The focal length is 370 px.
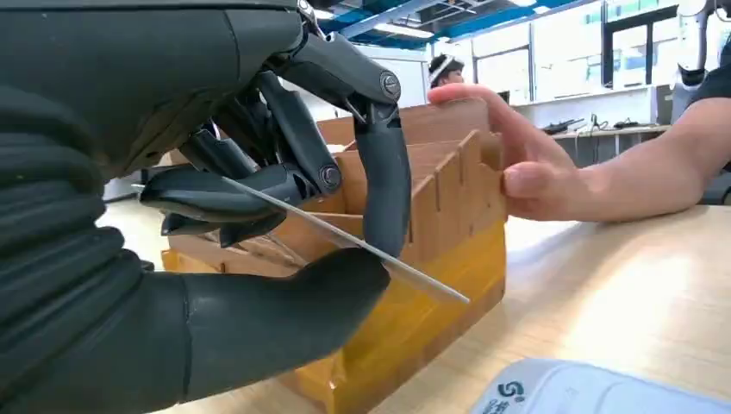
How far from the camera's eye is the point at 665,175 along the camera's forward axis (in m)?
0.367

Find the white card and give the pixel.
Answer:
[344, 244]

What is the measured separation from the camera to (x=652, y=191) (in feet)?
1.180

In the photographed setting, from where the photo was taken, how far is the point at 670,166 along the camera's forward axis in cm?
37.2

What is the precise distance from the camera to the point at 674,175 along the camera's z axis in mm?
370
